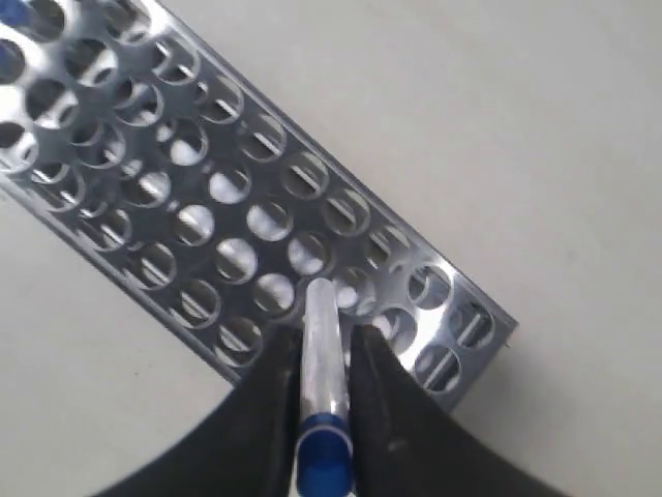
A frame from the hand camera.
> How far is the spot at pixel (209, 227) from the spot at pixel (288, 369)? Use m.
0.155m
> Let me know the depth of the spot at pixel (371, 129). Use m.
0.339m
> depth from camera for the spot at pixel (288, 369)
Use m.
0.094m
